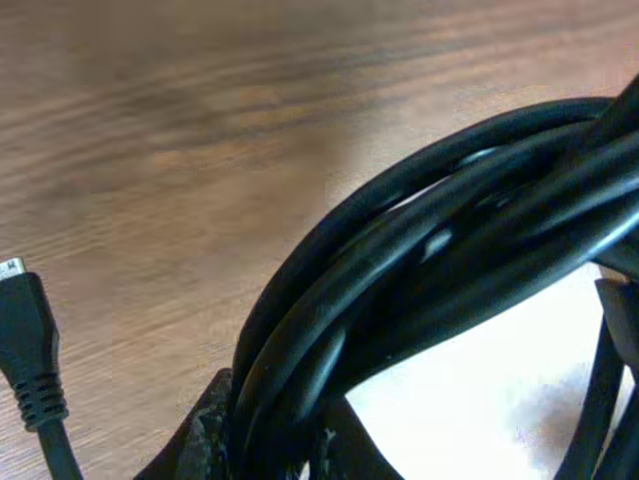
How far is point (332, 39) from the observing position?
0.209 meters

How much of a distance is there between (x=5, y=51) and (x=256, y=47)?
10.0 cm

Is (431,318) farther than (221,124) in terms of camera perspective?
No

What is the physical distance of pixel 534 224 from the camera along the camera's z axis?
0.238 feet

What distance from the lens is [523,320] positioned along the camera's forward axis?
28.3 cm

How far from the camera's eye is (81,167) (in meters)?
0.169

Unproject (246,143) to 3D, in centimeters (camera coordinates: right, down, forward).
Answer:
(-3.4, -4.4, 19.7)

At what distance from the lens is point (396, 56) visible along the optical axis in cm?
22.5

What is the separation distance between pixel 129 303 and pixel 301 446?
13.0cm

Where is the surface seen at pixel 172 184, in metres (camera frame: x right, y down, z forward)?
(-0.065, -0.024, 0.185)

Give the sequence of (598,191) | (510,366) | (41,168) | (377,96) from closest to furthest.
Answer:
1. (598,191)
2. (41,168)
3. (377,96)
4. (510,366)

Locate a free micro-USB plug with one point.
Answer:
(15, 320)

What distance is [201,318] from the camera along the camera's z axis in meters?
0.196

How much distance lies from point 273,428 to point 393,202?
4.8cm

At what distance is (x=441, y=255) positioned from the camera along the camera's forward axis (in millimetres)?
77

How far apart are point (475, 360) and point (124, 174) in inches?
8.83

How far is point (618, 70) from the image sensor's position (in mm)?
295

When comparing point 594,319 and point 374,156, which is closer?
point 374,156
